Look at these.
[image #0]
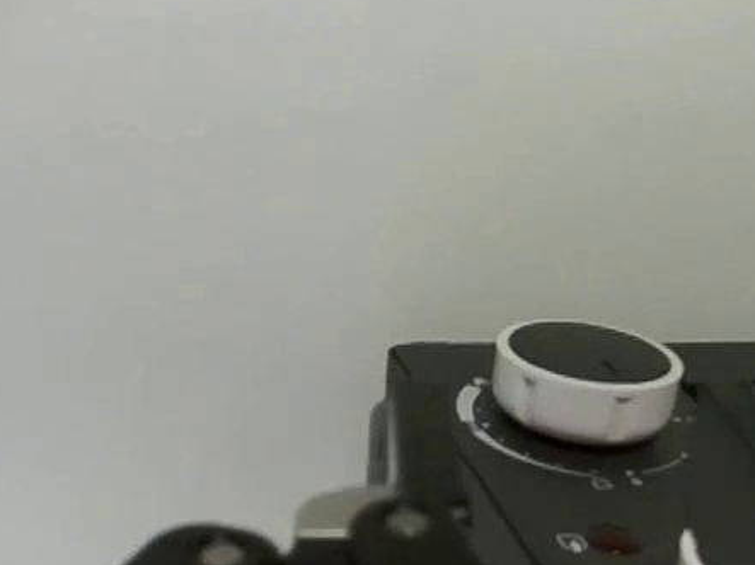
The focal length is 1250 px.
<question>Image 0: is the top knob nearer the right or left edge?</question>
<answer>right</answer>
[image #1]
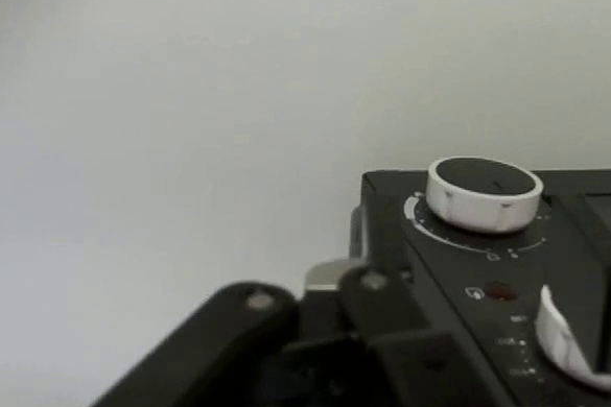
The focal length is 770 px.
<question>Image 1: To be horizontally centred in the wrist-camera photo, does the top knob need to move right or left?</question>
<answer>left</answer>
